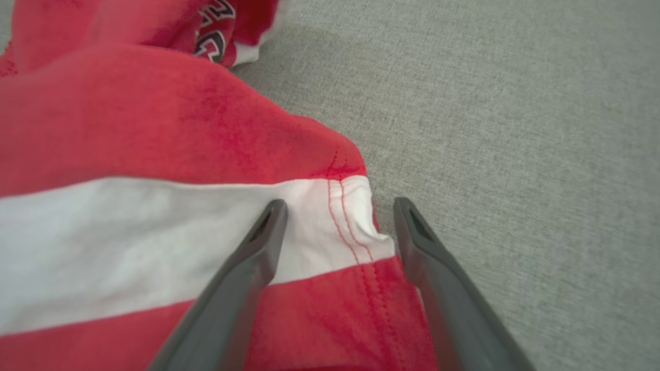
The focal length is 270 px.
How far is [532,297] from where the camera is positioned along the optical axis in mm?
97

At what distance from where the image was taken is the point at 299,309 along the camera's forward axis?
90mm

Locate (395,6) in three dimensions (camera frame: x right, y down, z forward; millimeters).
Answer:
(40, -108, 160)

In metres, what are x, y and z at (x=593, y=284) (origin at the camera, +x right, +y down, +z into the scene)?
(0.100, 0.038, 0.098)

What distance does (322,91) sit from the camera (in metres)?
0.133

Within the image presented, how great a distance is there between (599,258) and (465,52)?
0.115m

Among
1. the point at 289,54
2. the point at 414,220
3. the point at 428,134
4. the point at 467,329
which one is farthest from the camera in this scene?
the point at 289,54

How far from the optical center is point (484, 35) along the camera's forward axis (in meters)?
0.150

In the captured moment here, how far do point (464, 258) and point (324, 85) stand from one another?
10.1 centimetres

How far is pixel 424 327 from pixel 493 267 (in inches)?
1.43

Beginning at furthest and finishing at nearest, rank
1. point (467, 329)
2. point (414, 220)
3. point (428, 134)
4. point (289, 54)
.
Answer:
point (289, 54), point (428, 134), point (414, 220), point (467, 329)

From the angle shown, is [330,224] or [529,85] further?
[529,85]

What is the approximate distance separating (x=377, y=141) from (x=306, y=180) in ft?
0.124

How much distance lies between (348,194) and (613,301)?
0.352ft

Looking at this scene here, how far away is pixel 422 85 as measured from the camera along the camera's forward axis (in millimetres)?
134

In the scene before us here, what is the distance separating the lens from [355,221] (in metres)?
0.097

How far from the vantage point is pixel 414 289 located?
0.307ft

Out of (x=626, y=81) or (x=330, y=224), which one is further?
(x=626, y=81)

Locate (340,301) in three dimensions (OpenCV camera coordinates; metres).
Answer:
(0.004, 0.040, 0.092)

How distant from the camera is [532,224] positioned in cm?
10.7

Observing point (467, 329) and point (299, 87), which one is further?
point (299, 87)

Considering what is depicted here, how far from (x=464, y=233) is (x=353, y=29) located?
0.124 m

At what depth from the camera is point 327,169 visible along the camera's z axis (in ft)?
0.362
